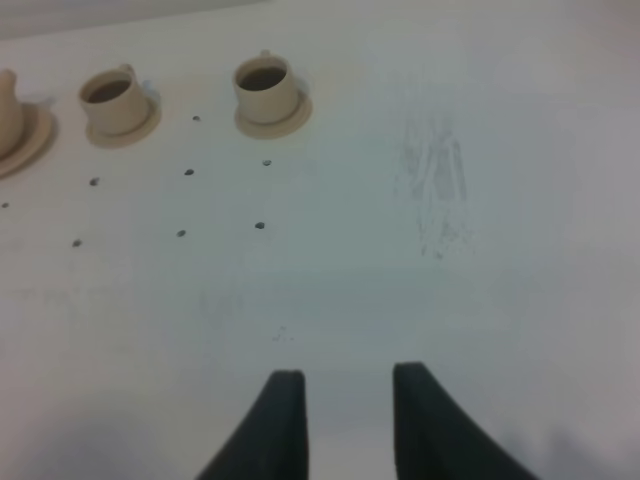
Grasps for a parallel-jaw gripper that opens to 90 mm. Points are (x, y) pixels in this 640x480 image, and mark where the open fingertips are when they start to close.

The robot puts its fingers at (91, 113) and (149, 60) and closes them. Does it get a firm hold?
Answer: No

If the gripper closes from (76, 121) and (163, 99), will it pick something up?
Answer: Yes

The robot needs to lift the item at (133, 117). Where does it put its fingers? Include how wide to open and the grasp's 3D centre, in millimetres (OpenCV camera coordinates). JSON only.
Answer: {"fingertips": [[80, 129], [158, 94]], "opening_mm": 79, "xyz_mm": [-192, -123, 583]}

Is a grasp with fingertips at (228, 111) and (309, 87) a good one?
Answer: Yes

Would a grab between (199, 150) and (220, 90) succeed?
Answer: No

